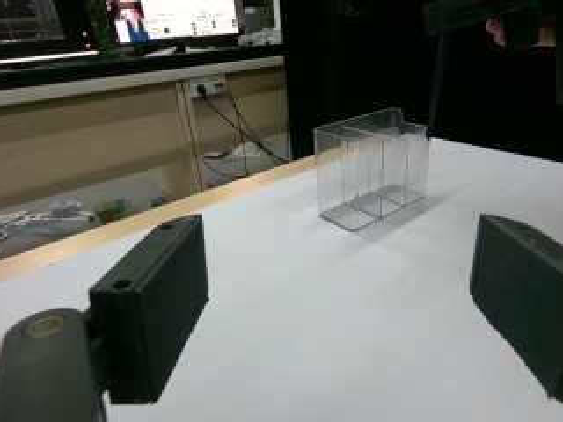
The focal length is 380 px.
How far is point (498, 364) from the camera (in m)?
0.240
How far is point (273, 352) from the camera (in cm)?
26.0
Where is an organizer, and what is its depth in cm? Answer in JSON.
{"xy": [370, 146], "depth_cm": 37.2}
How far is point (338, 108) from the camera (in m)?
1.438
